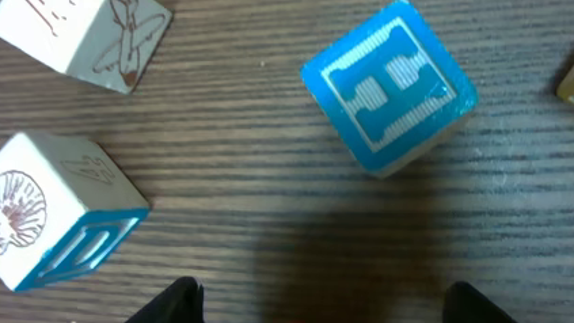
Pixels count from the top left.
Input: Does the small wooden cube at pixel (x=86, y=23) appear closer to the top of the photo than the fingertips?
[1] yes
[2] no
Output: 1
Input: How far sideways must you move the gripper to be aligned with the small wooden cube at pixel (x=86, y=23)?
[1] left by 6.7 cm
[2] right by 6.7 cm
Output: 1
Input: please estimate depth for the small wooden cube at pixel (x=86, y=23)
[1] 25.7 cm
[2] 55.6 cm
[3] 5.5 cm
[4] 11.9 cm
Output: 4
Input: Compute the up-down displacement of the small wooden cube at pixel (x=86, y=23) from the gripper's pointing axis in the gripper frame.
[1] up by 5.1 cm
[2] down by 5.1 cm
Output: 1
